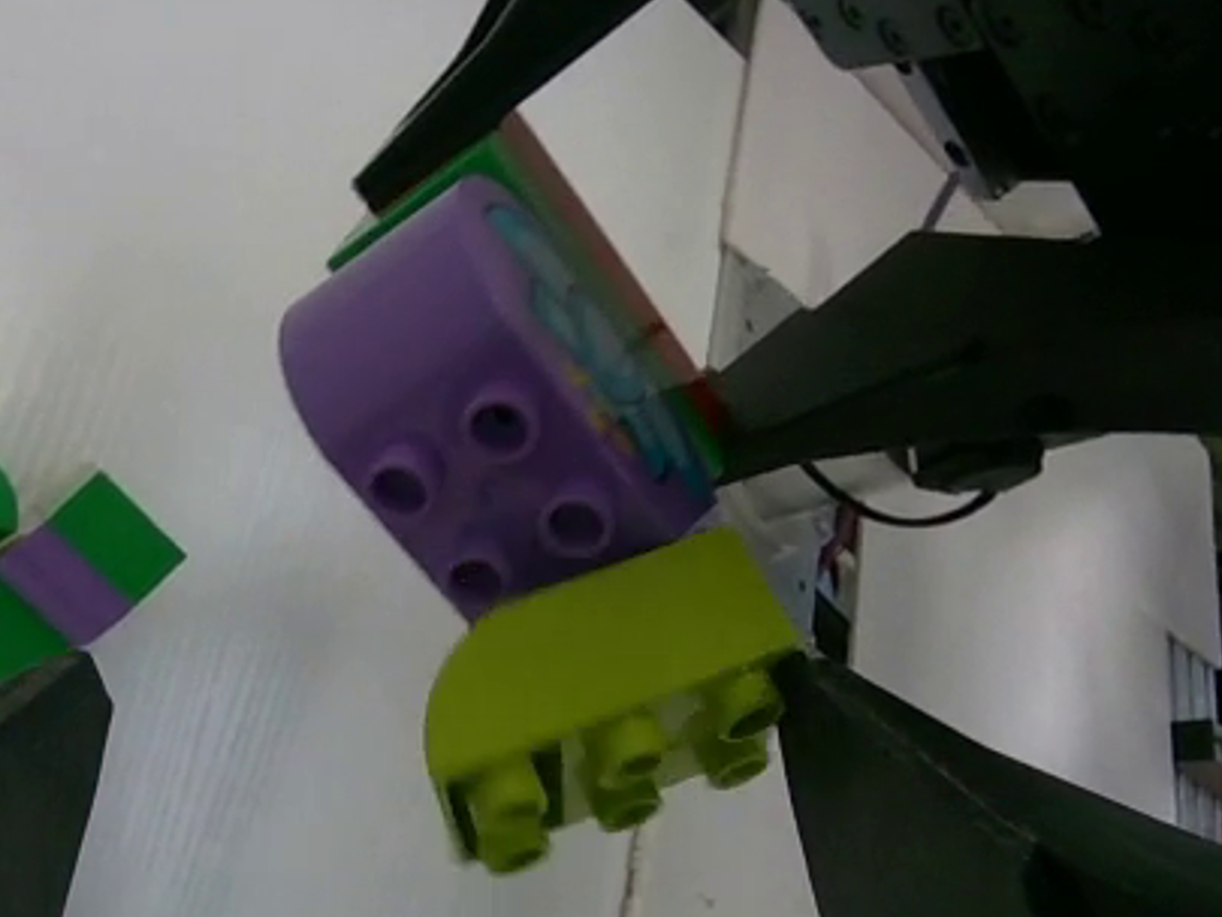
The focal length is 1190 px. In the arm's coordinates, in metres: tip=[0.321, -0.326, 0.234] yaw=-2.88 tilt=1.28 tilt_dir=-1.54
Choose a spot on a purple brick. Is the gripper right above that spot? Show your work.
Purple brick: at (472, 396)
Spot straight below the gripper: (435, 681)
Gap right in the picture ≈ -0.006 m, ignoring height (the point only appears right of the landing spot because of the viewpoint)
Gap up in the picture ≈ 0.033 m
Picture right, in the arm's axes = (cos(yaw), sin(yaw)) = (cos(-2.88), sin(-2.88)) = (-0.966, -0.259)
Picture up, in the arm's axes = (-sin(yaw), cos(yaw)) = (0.259, -0.966)
Move = gap right * picture right + gap up * picture up = -0.006 * (-0.966, -0.259) + 0.033 * (0.259, -0.966) = (0.014, -0.030) m
Goal = tip + move = (0.321, -0.326) + (0.014, -0.030) = (0.335, -0.356) m
Length of the move = sqrt(0.014^2 + (-0.030)^2) = 0.033 m
Lined up (within 0.02 m)? 0.033 >= 0.02, so no
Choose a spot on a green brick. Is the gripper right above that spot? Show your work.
Green brick: at (98, 517)
Spot straight below the gripper: (435, 681)
Gap right in the picture ≈ 0.009 m, ignoring height (the point only appears left of the landing spot because of the viewpoint)
Gap up in the picture ≈ 0.072 m
Picture right, in the arm's axes = (cos(yaw), sin(yaw)) = (cos(-2.88), sin(-2.88)) = (-0.966, -0.259)
Picture up, in the arm's axes = (-sin(yaw), cos(yaw)) = (0.259, -0.966)
Move = gap right * picture right + gap up * picture up = 0.009 * (-0.966, -0.259) + 0.072 * (0.259, -0.966) = (0.010, -0.072) m
Goal = tip + move = (0.321, -0.326) + (0.010, -0.072) = (0.331, -0.398) m
Length of the move = sqrt(0.010^2 + (-0.072)^2) = 0.073 m
Lined up (within 0.02 m)? 0.073 >= 0.02, so no
